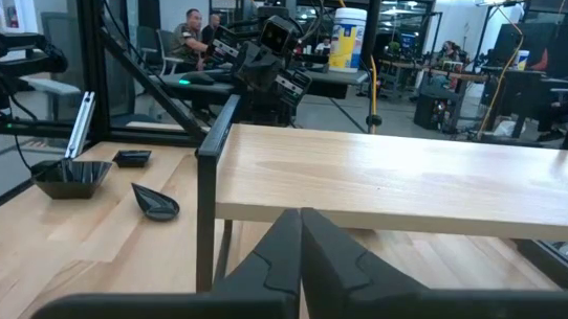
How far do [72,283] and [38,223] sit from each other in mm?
140

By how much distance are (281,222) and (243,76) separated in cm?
46.7

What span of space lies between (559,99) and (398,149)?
4.395m

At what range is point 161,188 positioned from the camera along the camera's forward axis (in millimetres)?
533

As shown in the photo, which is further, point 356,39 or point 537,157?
point 356,39

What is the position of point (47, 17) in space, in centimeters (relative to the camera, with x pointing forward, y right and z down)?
(162.0, -115.9, -69.9)

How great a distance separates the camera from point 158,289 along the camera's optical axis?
12.93 inches

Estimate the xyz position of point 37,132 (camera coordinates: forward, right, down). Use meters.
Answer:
(0.716, -0.537, -0.059)

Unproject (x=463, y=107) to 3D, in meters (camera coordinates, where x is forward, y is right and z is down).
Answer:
(4.662, 2.403, -0.701)

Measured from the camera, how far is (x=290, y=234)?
0.083m

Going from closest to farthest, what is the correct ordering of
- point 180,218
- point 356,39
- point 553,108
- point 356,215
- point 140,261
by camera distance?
point 356,215 → point 140,261 → point 180,218 → point 356,39 → point 553,108

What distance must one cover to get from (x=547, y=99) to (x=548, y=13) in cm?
95.5

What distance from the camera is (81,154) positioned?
0.642 metres

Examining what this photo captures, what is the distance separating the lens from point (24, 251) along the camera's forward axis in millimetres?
358

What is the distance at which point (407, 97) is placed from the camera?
540.5 centimetres

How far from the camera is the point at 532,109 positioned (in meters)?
3.853

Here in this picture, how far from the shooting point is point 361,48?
1208 mm

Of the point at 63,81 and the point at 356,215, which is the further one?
the point at 63,81

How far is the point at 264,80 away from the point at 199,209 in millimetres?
396

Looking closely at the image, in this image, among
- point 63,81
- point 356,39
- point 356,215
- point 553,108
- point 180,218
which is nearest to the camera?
point 356,215

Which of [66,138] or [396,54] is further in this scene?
[396,54]

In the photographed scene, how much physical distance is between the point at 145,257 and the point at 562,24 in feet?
15.587

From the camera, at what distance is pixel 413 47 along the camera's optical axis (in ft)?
16.183
